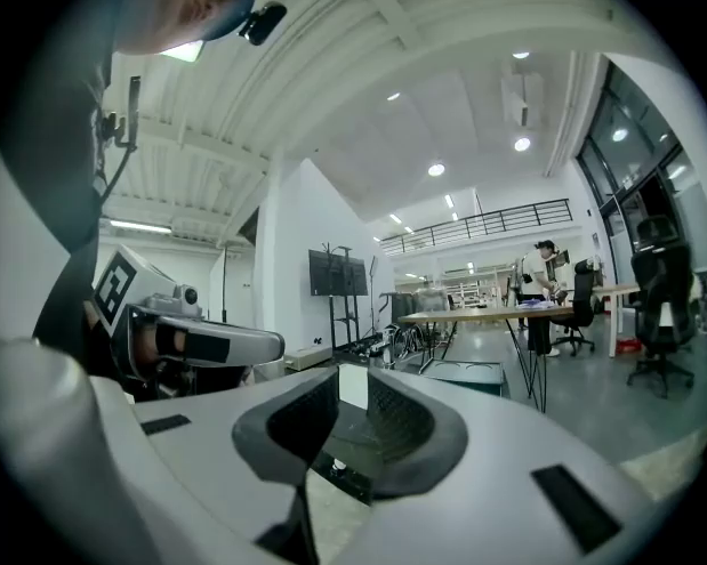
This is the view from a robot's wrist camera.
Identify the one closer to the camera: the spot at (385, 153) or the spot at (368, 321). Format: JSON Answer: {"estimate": "spot at (368, 321)"}
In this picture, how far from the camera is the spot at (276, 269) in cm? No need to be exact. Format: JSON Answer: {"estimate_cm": 128}
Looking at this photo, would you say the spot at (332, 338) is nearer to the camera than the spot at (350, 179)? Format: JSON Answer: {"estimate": true}
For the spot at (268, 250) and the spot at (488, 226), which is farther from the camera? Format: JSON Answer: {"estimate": "spot at (488, 226)"}
